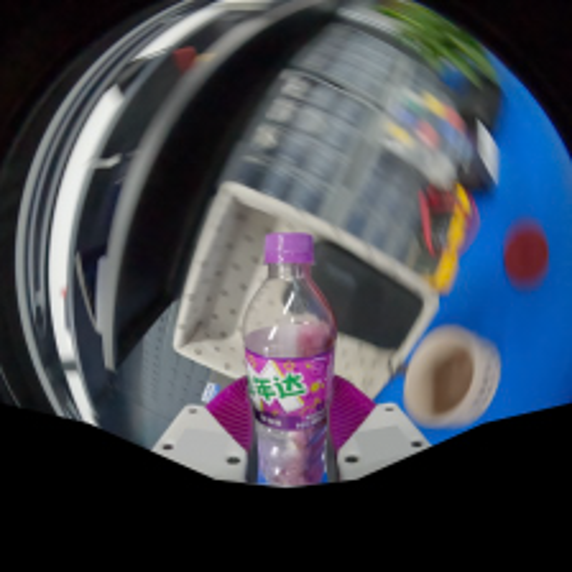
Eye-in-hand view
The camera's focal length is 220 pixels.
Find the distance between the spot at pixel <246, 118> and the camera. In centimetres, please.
40 centimetres
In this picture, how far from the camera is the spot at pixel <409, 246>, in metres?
0.37 metres
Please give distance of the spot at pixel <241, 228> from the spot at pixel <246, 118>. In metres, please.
0.31 metres
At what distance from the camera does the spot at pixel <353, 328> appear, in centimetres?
30 centimetres
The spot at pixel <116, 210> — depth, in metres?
0.34 metres
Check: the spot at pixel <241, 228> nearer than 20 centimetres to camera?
No
